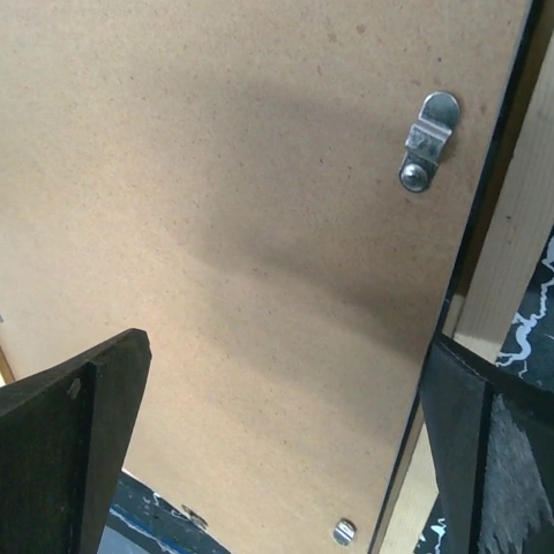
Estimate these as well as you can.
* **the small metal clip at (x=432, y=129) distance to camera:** 14 cm
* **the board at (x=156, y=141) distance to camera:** 19 cm
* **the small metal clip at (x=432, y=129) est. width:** 1 cm
